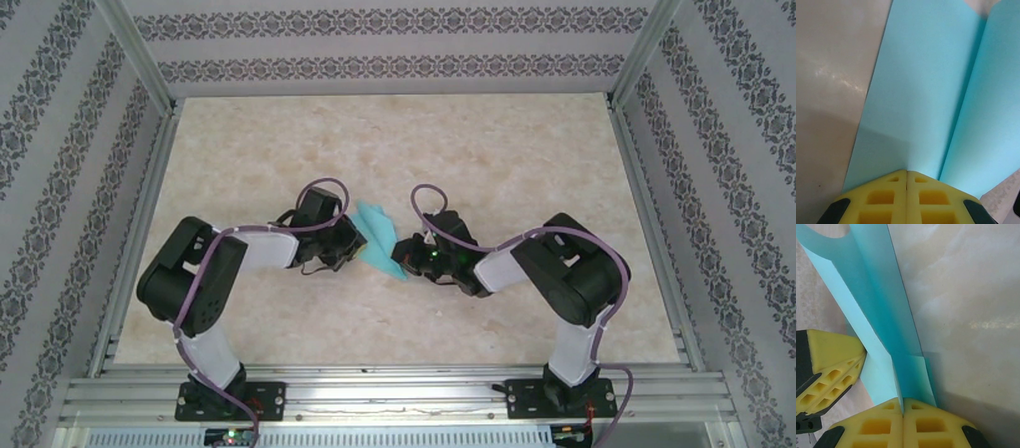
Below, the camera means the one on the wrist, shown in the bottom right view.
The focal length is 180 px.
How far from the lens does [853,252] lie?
11.2 centimetres

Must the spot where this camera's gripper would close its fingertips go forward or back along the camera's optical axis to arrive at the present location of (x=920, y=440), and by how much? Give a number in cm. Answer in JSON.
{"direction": "back", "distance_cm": 3.6}

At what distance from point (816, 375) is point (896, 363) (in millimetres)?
54

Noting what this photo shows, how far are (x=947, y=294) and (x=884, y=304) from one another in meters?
0.041

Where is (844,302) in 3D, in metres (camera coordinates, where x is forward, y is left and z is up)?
(0.118, 0.041, 0.022)

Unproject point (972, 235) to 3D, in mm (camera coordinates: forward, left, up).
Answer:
(62, -22, 34)

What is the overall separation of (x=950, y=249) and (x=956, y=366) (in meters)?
0.045

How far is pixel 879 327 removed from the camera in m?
0.103

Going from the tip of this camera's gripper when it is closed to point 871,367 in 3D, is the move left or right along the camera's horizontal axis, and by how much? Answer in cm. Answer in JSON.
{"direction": "left", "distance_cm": 2.5}

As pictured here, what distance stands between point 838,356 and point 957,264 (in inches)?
3.76

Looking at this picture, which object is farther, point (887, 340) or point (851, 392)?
point (851, 392)

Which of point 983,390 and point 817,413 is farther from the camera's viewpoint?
point 817,413

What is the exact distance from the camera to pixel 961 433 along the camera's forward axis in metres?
0.059

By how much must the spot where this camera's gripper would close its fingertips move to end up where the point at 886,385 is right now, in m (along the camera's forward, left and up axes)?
(0.027, 0.012, 0.003)

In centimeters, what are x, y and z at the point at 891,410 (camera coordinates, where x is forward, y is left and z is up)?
(7.6, 0.7, -3.1)

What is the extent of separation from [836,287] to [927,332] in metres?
0.068

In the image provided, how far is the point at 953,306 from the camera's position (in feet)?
0.236

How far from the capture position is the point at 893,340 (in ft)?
0.325

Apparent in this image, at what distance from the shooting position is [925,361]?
8.8cm

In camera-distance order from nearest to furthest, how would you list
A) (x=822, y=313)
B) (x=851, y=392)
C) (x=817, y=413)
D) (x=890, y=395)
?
(x=890, y=395)
(x=817, y=413)
(x=851, y=392)
(x=822, y=313)

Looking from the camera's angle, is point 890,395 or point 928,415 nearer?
point 928,415

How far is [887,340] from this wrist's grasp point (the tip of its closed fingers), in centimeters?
3.6

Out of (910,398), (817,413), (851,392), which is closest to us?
(910,398)

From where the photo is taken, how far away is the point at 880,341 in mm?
101

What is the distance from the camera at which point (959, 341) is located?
0.234ft

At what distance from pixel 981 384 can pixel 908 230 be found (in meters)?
0.075

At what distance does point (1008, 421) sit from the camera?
60 millimetres
